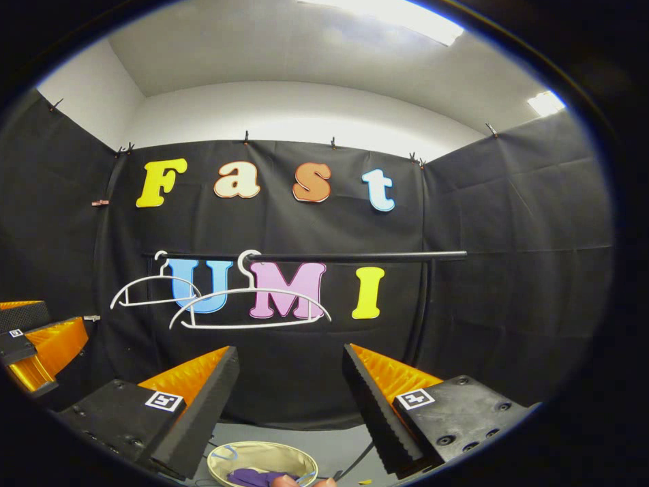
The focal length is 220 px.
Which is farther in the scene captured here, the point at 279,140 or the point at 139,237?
the point at 279,140

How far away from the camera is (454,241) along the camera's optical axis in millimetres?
1001

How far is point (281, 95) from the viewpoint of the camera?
4.745 feet

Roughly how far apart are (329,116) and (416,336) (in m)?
1.825

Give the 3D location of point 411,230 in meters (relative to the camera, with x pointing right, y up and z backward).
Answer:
(0.495, 0.082, -1.172)

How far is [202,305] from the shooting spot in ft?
2.631

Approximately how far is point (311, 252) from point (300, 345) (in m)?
0.485

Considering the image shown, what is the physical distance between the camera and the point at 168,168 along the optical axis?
86.7 cm

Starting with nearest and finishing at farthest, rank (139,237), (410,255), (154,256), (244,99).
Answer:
(410,255) → (154,256) → (139,237) → (244,99)

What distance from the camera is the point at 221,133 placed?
1.224 meters

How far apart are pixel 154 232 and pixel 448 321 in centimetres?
151.1

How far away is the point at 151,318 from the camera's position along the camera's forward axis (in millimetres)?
731

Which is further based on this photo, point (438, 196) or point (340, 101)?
point (340, 101)

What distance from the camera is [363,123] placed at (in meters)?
1.563

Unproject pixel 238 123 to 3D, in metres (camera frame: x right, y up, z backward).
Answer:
(-0.578, 0.999, -1.280)

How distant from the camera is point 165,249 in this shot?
0.817 m

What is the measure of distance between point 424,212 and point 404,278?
48.9 cm

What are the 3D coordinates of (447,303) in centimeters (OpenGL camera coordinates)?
(62.5, -32.3, -93.1)

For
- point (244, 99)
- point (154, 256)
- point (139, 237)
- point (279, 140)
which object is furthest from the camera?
point (244, 99)

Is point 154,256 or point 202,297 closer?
point 202,297

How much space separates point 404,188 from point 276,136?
82.4 cm

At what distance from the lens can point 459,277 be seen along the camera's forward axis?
91.7 cm

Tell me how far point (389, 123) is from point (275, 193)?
1424mm
